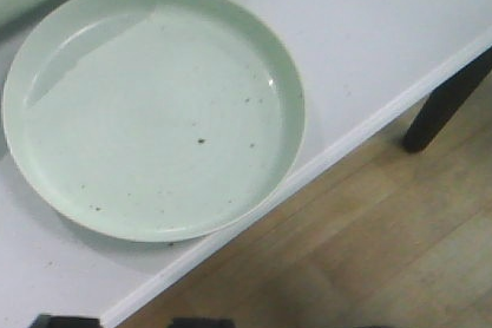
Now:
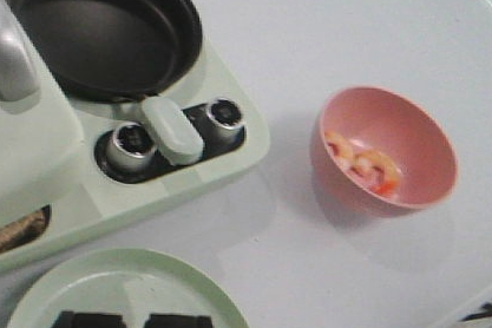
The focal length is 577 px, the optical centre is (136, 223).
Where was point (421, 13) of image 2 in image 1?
out of view
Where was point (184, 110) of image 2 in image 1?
out of view
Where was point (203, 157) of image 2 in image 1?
out of view
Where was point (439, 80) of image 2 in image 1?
out of view
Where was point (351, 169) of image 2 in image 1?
out of view
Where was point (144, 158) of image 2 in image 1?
out of view
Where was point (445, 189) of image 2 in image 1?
out of view
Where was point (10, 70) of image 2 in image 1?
out of view
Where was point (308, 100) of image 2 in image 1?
out of view
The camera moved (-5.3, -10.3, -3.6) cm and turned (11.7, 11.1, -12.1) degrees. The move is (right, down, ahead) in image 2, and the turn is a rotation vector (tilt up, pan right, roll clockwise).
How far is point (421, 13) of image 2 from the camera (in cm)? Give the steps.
Same point in image 1: out of view, so can't triangulate
Depth: about 73.6 cm
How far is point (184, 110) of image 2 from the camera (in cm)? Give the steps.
Same point in image 1: out of view, so can't triangulate
Depth: about 47.0 cm
